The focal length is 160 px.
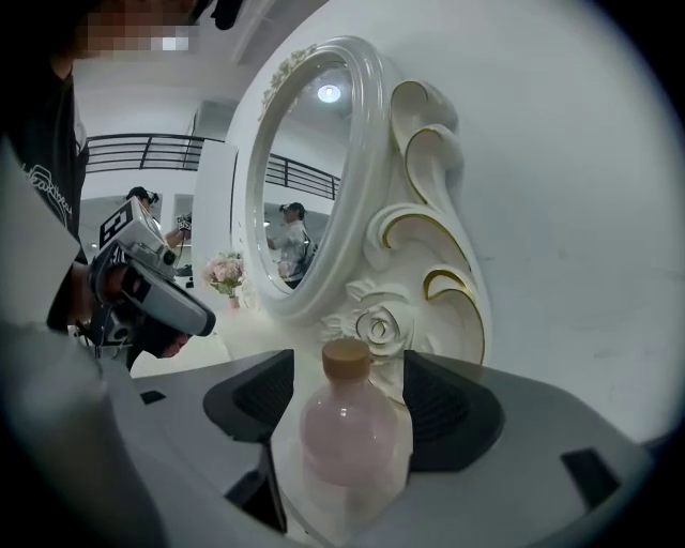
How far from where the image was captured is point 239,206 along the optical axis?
0.752 metres

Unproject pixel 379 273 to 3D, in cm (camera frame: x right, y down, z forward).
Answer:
(3.5, 0.1, 15.0)

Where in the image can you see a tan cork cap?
(347, 359)

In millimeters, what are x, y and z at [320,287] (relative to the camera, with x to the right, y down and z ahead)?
(-27, 18, 197)

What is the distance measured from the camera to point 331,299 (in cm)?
19.6

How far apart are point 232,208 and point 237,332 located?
84.7 centimetres

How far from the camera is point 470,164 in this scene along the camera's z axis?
0.354ft

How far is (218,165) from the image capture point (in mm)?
808

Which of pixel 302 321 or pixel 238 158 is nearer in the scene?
pixel 302 321

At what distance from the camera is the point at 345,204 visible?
0.154m

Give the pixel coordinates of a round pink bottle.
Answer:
(353,434)

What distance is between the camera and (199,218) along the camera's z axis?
0.769m

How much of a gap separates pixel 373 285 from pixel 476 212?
0.384 ft

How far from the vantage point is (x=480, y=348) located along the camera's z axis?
84 mm

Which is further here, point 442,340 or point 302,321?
point 302,321

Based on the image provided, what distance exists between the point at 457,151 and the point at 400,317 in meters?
0.152

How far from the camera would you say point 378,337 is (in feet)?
0.420

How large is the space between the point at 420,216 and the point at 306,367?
0.289 metres
